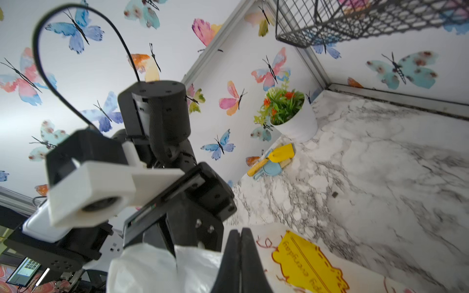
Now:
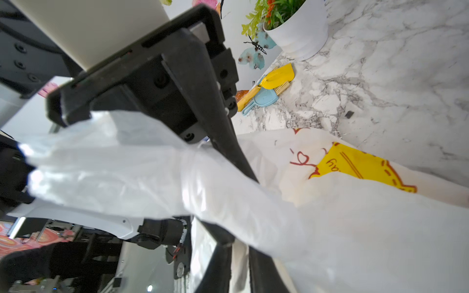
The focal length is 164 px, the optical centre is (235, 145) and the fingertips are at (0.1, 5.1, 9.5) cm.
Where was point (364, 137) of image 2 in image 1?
[346, 215]
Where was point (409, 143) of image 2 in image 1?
[374, 224]
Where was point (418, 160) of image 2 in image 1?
[381, 238]
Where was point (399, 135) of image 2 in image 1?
[368, 216]
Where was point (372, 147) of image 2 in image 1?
[351, 224]
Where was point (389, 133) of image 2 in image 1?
[361, 214]
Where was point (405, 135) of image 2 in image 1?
[372, 218]
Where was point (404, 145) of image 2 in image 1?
[371, 225]
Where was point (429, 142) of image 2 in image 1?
[387, 225]
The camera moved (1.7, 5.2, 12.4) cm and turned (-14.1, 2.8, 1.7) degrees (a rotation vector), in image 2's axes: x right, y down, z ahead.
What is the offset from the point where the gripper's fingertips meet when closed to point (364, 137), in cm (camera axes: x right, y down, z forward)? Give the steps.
In image 1: (346, 215)
Lens distortion: small
With the camera's turn undone = (346, 215) rotated by (14.1, -2.8, -1.7) degrees = (329, 167)
Shift in x = 329 - 364 = -35 px
Pixels from centre = 329 - 235 = 94 px
Depth = (focal length × move right - pixels from centre × move ahead) / shift = (164 × 1.7 - 94 × 12.4) / (-35) = (278.8 - 1165.6) / (-35) = -886.8 / (-35) = 25.3 cm
Right of the camera = (x - centre x) × depth / focal length = (364 - 235) × 25.3 / 164 = 19.9 cm
Down from the camera = (y - centre y) × depth / focal length = (137 - 145) × 25.3 / 164 = -1.2 cm
From the fingertips = (right, down, depth) - fingertips = (19.9, -1.2, 25.3) - (0.1, 5.1, 9.5) = (19.8, -6.3, 15.8) cm
Is that point where the fingertips would close? no
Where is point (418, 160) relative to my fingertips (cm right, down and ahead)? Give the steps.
In image 1: (381, 238)
Lens distortion: small
With the camera's turn undone = (381, 238) rotated by (14.1, -2.8, -1.7) degrees = (357, 184)
Shift in x = 357 - 418 = -61 px
Pixels from centre = 357 - 235 = 122 px
Depth = (focal length × move right - pixels from centre × move ahead) / shift = (164 × 1.7 - 122 × 12.4) / (-61) = (278.8 - 1512.8) / (-61) = -1234 / (-61) = 20.2 cm
Right of the camera ≈ 22.6 cm
Down from the camera ≈ 1.7 cm
From the fingertips = (right, down, depth) - fingertips = (22.6, 1.7, 20.2) - (0.1, 5.1, 9.5) = (22.5, -3.4, 10.7) cm
Is that point where the fingertips would close? no
